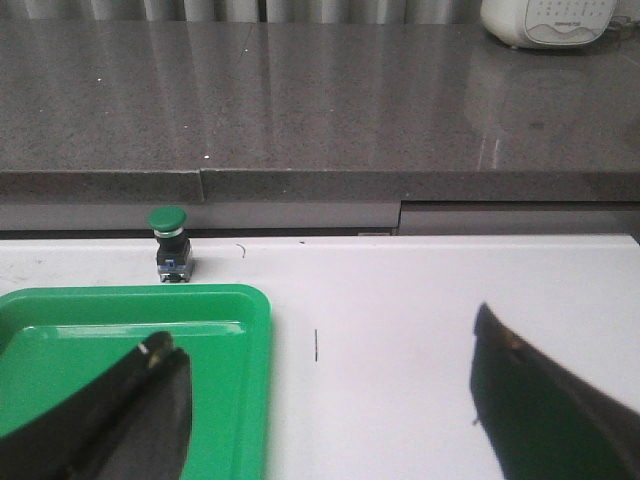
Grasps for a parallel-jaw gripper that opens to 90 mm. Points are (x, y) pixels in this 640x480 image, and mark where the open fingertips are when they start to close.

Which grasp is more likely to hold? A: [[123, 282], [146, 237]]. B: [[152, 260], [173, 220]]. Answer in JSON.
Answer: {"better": "B", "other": "finger_hits_object"}

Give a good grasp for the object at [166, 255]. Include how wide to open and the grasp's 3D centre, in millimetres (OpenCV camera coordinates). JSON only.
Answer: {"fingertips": [[142, 242], [199, 239]], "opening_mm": 57, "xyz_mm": [-150, 13, 509]}

